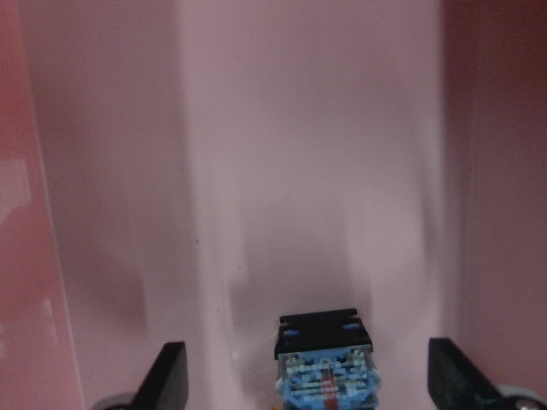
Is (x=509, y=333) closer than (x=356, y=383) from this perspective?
No

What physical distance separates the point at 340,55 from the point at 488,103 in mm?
58

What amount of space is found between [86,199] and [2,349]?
0.194 feet

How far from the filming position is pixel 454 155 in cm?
15.1

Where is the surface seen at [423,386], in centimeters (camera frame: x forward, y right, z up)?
(16.9, 6.4, -7.7)

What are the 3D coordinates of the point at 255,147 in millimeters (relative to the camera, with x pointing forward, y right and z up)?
(151, -7, 23)

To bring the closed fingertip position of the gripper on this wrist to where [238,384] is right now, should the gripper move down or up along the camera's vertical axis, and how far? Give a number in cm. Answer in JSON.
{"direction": "down", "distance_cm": 1.9}

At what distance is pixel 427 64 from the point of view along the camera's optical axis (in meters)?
0.145

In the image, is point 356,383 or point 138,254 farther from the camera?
point 138,254

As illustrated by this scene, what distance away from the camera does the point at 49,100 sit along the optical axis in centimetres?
14.9

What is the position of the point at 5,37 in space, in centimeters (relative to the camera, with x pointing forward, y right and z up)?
(14.1, -9.6, 6.1)

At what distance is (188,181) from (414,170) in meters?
0.087

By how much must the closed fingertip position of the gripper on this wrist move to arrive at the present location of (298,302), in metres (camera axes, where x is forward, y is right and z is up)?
(0.002, -0.002, 0.018)

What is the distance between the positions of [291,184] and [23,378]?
12.2 centimetres

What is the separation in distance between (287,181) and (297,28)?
5.6 cm

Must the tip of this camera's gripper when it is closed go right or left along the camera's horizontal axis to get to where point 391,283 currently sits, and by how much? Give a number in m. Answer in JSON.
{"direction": "right", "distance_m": 0.035}

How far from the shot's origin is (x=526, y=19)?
0.142 metres

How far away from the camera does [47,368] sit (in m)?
0.156

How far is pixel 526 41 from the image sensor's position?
14.3 cm

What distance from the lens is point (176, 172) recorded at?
0.504 feet

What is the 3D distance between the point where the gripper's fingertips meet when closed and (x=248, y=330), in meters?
0.025

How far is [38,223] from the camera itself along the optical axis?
0.503 feet

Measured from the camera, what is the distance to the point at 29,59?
146 millimetres

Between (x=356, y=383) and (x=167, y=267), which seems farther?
(x=167, y=267)

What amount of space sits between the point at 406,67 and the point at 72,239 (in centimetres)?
14.5
